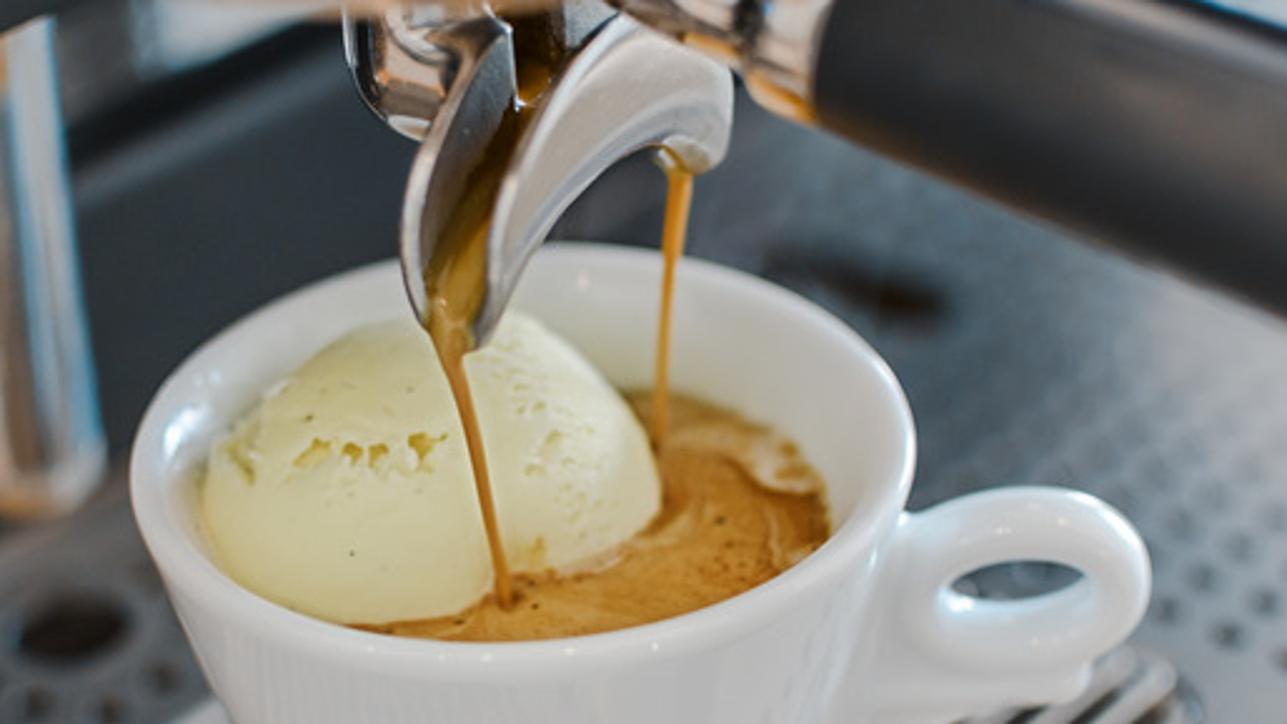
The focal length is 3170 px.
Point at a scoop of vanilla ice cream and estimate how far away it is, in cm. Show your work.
Position in the image: (406, 474)
Opposite edges: (201, 514), (642, 434)
Span in pixels = √((642 − 201)² + (514 − 434)²) = 448 px
Real span ≈ 5.1 cm
Depth = focal length × real span ÷ span in pixels = 3170 × 5.1 ÷ 448 = 36.1 cm
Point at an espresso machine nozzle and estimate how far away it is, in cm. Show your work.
Position in the image: (527, 124)
Opposite edges: (411, 164), (717, 63)
Span in pixels = √((717 − 411)² + (164 − 63)²) = 322 px
Real span ≈ 3.2 cm
Depth = focal length × real span ÷ span in pixels = 3170 × 3.2 ÷ 322 = 31.5 cm
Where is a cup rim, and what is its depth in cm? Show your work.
Position in the image: (557, 650)
Opposite edges: (143, 529), (910, 477)
Span in pixels = √((910 − 143)² + (529 − 477)²) = 769 px
Real span ≈ 8.3 cm
Depth = focal length × real span ÷ span in pixels = 3170 × 8.3 ÷ 769 = 34.2 cm
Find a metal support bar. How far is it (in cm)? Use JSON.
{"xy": [3, 271], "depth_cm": 37.9}
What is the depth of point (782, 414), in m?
0.388
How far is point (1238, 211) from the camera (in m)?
0.290
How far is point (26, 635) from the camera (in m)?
0.439
